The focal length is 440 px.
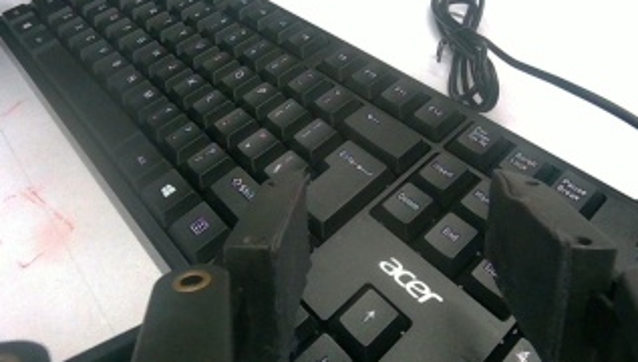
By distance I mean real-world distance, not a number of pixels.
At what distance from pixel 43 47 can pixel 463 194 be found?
0.249m

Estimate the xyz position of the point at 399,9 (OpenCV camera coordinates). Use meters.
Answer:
(0.051, -0.108, 0.271)

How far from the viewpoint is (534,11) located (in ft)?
0.823

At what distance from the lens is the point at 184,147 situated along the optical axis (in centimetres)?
18.7

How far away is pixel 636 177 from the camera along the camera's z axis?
6.53 inches

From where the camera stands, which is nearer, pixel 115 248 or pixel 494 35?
pixel 115 248

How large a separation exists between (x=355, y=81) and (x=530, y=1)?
14.6cm

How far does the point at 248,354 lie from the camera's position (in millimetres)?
77

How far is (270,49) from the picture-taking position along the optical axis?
22.1 cm

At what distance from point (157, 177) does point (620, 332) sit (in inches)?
6.43

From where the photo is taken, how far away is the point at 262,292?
74mm

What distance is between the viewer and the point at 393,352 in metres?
0.124

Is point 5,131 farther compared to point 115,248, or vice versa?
point 5,131

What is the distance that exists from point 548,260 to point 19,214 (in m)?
0.218

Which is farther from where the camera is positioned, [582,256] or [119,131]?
[119,131]

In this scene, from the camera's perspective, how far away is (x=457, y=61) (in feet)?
0.729

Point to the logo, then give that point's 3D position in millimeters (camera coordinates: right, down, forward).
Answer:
[409,280], at (29, 32, 137)

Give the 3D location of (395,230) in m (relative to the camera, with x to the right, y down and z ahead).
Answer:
(0.027, 0.017, 0.149)

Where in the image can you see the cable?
(467,51)
